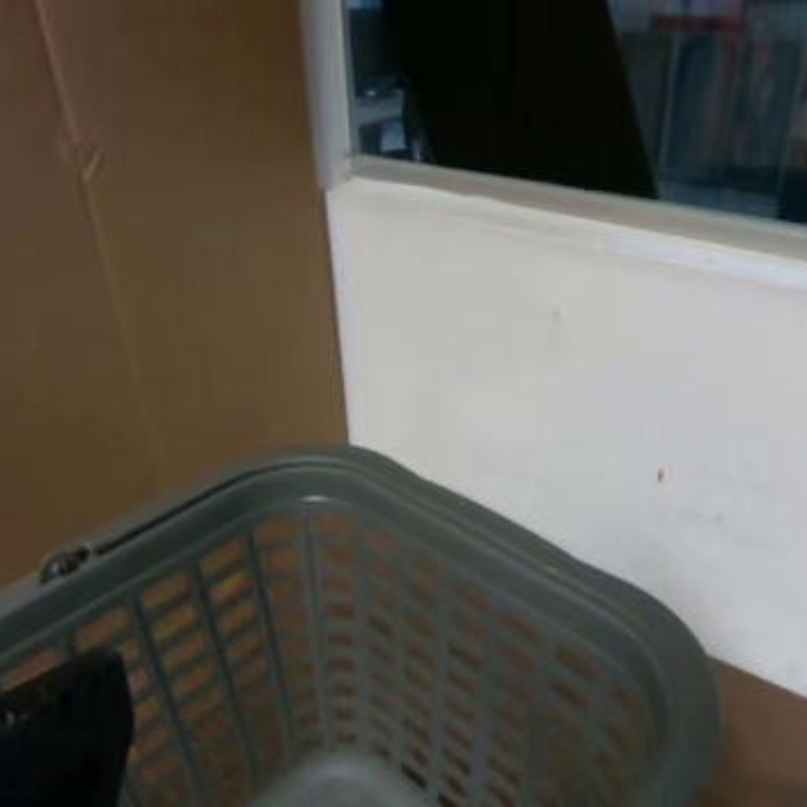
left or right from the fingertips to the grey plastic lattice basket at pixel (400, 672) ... left
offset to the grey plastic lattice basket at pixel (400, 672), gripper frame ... 2.0 inches left, then 11.1 inches down, then 11.0 inches forward
